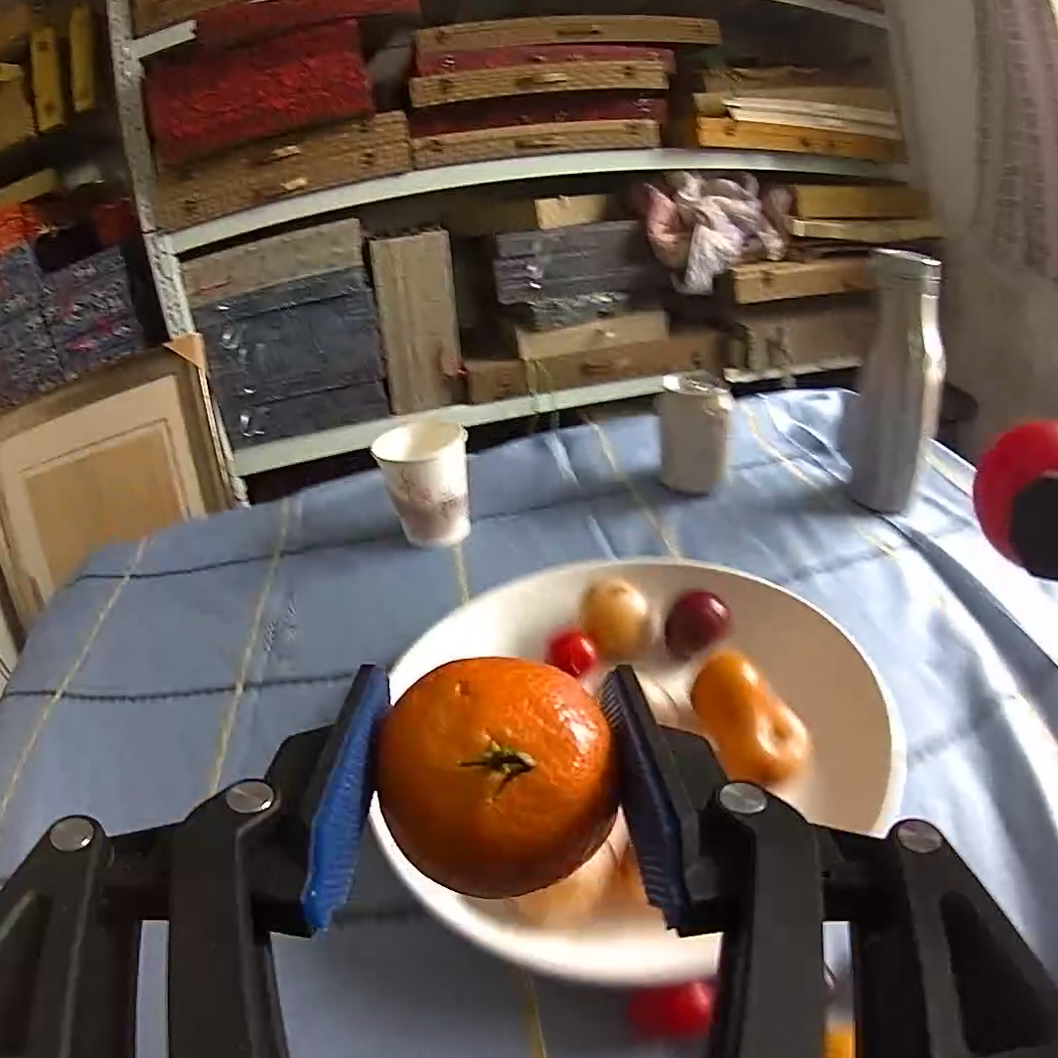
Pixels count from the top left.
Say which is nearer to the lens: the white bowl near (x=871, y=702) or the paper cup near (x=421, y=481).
The white bowl is nearer the lens.

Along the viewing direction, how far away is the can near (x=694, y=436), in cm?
It's about 47.3 centimetres away.

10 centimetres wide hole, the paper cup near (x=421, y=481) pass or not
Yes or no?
yes

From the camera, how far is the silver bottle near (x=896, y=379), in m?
Roughly 0.387 metres from the viewpoint.

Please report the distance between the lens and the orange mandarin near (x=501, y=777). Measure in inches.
About 3.5 inches from the camera.

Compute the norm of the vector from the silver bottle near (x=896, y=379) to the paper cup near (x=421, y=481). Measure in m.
Looks like 0.379 metres.

